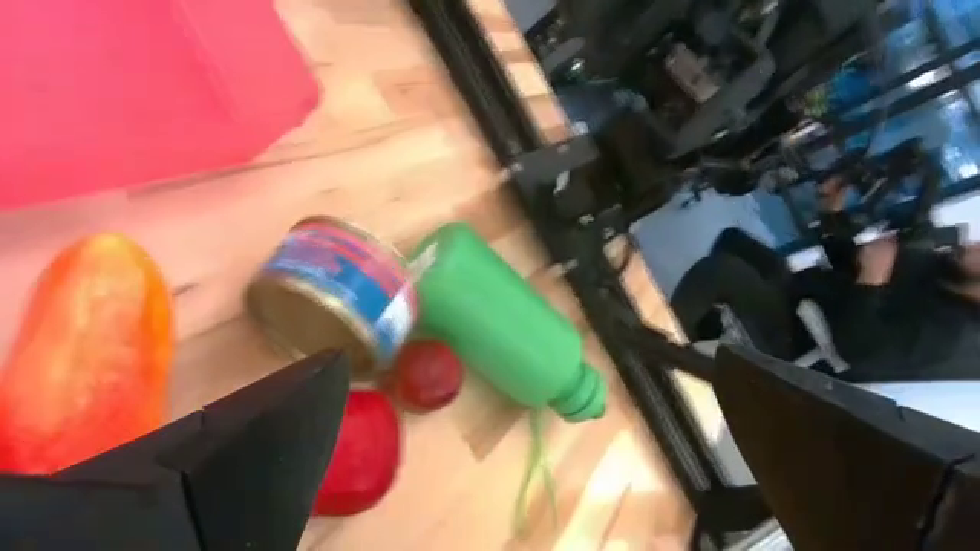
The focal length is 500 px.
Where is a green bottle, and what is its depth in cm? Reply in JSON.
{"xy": [498, 312], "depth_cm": 32.4}
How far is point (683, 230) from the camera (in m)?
2.875
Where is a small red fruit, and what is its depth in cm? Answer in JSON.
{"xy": [429, 372], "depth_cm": 29.7}
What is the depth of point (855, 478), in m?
0.072
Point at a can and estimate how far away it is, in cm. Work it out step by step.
Pixel: (333, 291)
Edge pixels: (271, 256), (407, 336)
Apparent size = √((407 − 271)² + (336 − 256)²) = 158 px
Physical size ≈ 7.7 cm
Distance = focal length × physical size ÷ apparent size = 500 × 7.7 ÷ 158 = 24.4 cm
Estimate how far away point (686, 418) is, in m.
0.543
